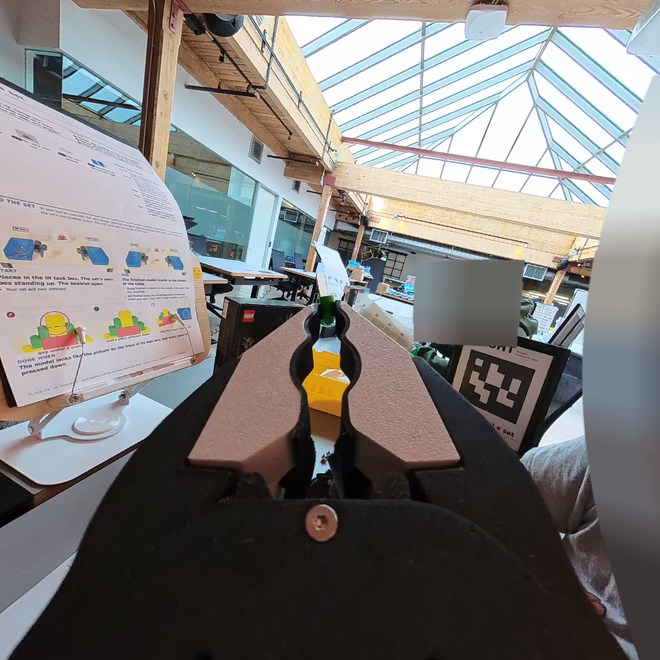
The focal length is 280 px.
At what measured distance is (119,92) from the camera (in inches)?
133.56

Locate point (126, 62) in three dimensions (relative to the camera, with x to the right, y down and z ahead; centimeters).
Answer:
(-242.8, -320.0, 330.7)

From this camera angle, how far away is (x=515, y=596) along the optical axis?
4.2 cm

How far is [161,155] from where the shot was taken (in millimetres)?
2709

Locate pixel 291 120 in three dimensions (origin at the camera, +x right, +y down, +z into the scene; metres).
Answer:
(-0.646, -3.493, 4.624)

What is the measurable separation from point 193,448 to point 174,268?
530 mm

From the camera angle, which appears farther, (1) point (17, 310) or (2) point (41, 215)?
(2) point (41, 215)

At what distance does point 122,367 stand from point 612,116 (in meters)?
7.869

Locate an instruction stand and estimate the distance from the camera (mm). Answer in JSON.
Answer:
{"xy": [89, 285], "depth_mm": 381}

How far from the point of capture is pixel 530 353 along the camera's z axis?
2.194 ft

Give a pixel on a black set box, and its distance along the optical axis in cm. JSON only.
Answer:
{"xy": [250, 328], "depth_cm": 57.1}

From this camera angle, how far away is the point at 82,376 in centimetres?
36.4

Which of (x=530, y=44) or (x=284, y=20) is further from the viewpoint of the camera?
(x=530, y=44)

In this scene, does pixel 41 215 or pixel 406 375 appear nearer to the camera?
pixel 406 375

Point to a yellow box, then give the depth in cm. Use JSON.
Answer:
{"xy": [325, 389], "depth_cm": 71.5}

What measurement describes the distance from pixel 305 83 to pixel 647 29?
4542 mm

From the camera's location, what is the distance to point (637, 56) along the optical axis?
13.246ft

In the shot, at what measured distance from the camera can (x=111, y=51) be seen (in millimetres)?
3148

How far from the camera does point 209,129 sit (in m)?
4.675

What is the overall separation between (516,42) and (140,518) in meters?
7.034
